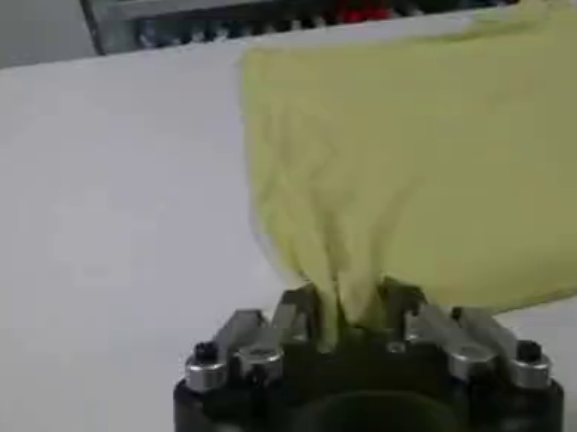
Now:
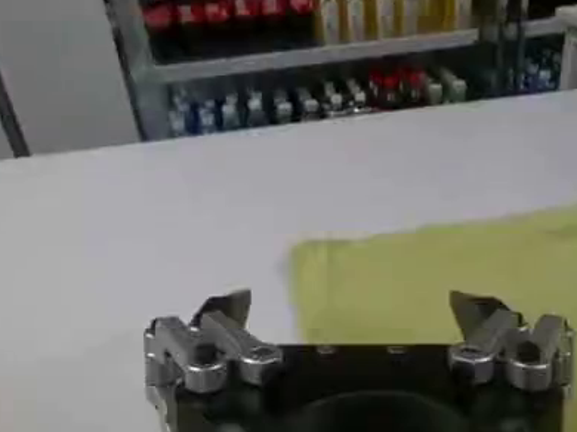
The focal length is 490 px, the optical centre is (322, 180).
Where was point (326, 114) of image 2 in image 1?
hidden
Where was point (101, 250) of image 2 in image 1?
[38, 144]
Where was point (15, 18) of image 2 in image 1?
out of view
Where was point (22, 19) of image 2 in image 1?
out of view
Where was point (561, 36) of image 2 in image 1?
out of view
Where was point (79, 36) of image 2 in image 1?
out of view
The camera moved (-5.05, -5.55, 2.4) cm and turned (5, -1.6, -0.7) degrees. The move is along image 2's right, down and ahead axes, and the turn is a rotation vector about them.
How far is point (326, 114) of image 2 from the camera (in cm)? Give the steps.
Match in image 1: hidden, so can't triangulate
Depth by eye ≈ 137.4 cm
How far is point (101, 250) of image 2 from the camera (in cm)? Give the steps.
Match in image 1: (38, 144)
Lens distortion: small
Without the rotation = (38, 144) rotated by (-5, 1.6, 0.7) degrees = (57, 184)
Disparity in y = 184 - 250 = -66 px
Pixels from centre = 184 - 180 = 4 px
Depth = (focal length · move down - pixels from centre · move ahead) / disparity = (490 · (-5.55) - 4 · 2.4) / (-66) = (-2719.5 - 9.6) / (-66) = -2729.1 / (-66) = 41.4 cm
